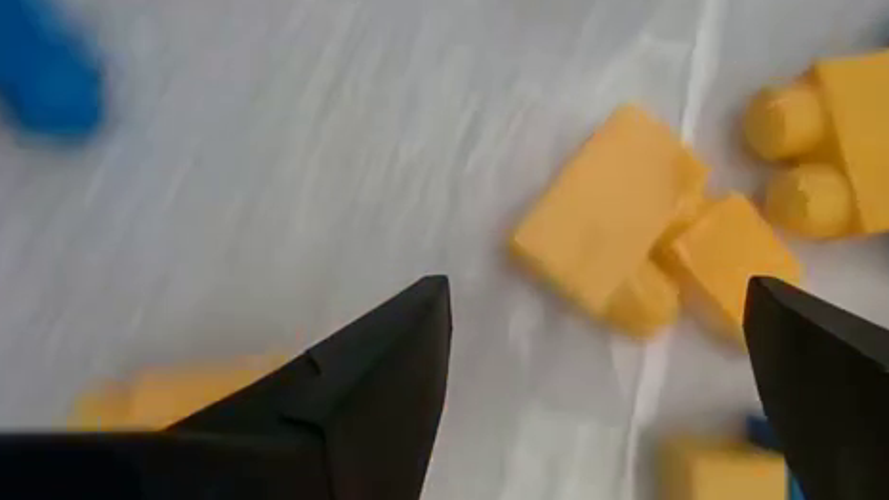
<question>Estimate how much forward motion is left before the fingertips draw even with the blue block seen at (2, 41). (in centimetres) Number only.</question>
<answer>9.4</answer>
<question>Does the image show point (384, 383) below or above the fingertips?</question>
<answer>Below</answer>
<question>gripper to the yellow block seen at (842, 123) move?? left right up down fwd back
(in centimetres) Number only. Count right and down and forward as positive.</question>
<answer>9.6, -0.9, 11.7</answer>
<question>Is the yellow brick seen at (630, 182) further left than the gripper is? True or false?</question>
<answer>False</answer>
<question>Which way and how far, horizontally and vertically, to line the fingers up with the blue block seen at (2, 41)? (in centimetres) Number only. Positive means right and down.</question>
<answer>-17.1, -3.9</answer>
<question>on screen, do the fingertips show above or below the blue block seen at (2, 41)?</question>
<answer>Below</answer>
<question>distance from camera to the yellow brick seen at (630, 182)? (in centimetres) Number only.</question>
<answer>20.0</answer>
